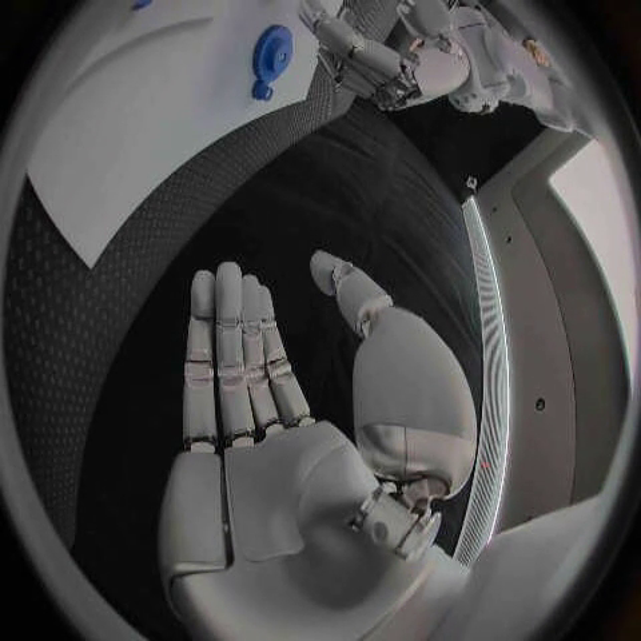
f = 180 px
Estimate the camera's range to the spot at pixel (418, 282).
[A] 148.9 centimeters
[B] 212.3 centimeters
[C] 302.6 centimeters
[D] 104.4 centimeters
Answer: [D] 104.4 centimeters
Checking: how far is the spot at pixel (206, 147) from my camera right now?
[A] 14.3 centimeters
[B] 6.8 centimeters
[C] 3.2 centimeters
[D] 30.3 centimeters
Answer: [A] 14.3 centimeters
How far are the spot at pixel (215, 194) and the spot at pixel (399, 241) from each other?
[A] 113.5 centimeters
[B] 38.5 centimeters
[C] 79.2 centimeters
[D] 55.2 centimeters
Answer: [A] 113.5 centimeters
